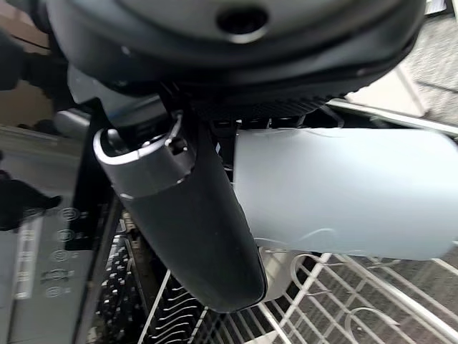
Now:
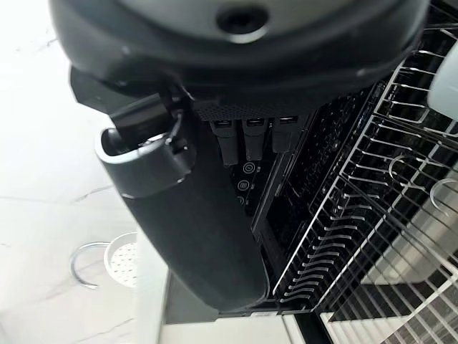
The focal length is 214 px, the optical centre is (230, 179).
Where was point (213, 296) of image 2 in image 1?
on the gripper
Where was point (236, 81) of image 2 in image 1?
on the gripper
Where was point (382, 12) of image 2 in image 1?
on the gripper
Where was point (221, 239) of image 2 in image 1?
on the gripper
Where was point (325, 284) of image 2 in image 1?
[192, 322]
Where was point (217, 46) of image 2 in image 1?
on the gripper
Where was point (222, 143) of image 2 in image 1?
moved
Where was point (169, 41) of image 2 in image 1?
on the gripper
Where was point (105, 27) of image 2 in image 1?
on the gripper
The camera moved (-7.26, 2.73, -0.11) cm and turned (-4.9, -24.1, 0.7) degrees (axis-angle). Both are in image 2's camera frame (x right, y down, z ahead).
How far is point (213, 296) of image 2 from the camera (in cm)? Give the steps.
Same point in image 1: it moves with the camera, so can't triangulate
Depth: about 8.3 cm
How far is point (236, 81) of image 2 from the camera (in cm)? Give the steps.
Same point in image 1: it moves with the camera, so can't triangulate
Depth: about 5.0 cm
